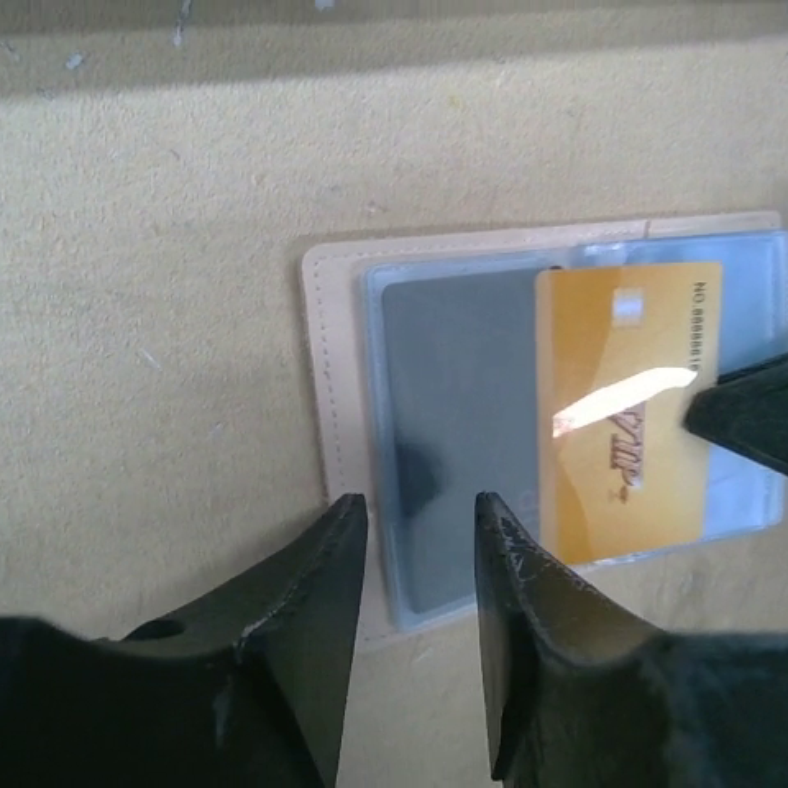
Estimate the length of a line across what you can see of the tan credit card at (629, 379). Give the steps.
Actual size ≈ 8.3 cm
Opposite edges: (629, 266), (629, 552)
Apparent size = 552 − 266 = 286 px
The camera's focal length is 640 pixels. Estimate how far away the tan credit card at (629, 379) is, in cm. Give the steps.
Depth = focal length × actual size ÷ apparent size = 640 × 8.3 ÷ 286 = 18.6 cm
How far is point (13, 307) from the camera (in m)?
0.123
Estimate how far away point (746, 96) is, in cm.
19.8
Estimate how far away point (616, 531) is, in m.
0.188
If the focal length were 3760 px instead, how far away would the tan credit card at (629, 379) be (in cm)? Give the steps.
Depth = focal length × actual size ÷ apparent size = 3760 × 8.3 ÷ 286 = 109.1 cm
